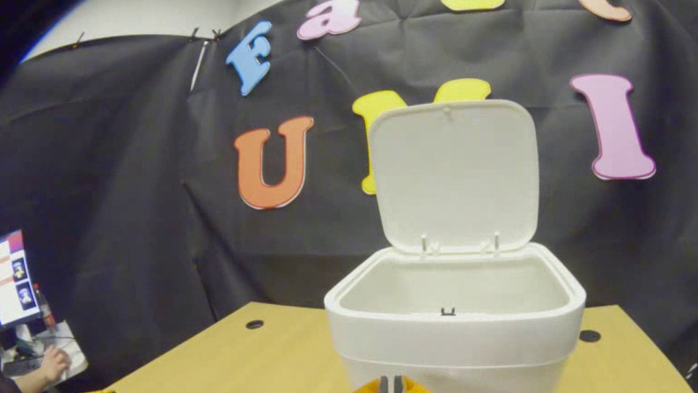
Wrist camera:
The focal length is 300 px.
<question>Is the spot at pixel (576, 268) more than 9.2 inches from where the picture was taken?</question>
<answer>Yep.</answer>
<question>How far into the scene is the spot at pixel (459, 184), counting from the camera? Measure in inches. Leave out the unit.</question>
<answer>12.5</answer>
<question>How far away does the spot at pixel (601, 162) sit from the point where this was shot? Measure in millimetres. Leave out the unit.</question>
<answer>453</answer>
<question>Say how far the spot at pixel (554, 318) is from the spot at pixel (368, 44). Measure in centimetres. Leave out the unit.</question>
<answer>85.6</answer>
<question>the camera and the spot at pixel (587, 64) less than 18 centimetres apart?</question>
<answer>Nope.</answer>
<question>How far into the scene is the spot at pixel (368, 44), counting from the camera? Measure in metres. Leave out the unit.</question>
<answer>0.745</answer>
